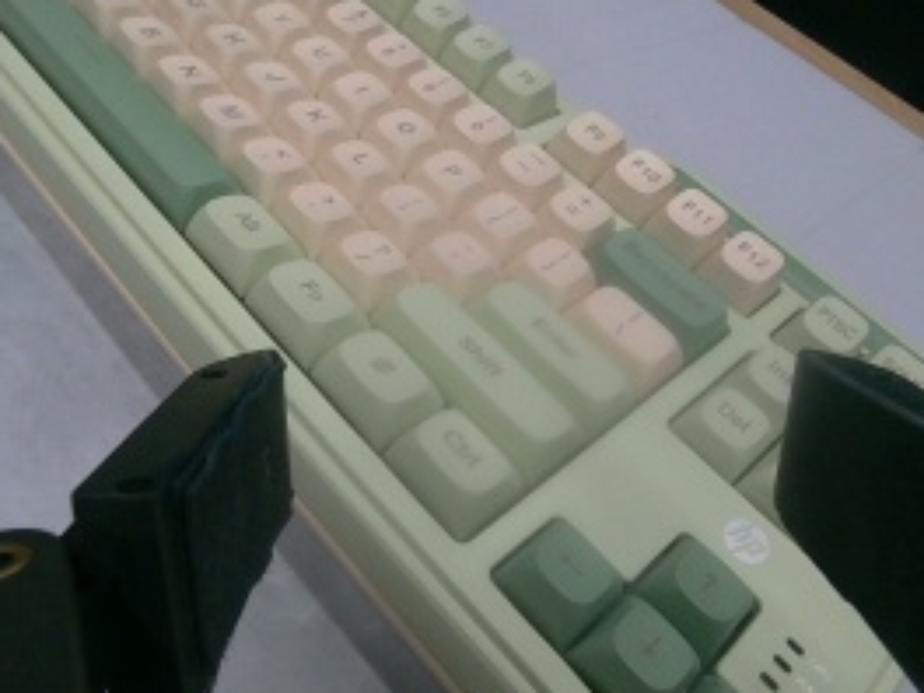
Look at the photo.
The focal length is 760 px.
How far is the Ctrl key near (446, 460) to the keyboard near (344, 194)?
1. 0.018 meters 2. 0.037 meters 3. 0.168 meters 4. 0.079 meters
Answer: 4.
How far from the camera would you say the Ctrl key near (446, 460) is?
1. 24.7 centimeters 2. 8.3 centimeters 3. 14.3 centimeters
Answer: 3.
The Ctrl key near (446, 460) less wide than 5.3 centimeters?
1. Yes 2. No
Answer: 1.
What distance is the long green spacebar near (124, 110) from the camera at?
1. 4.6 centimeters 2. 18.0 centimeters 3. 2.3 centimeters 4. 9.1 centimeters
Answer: 2.
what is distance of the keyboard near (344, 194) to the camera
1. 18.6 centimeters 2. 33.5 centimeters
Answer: 1.
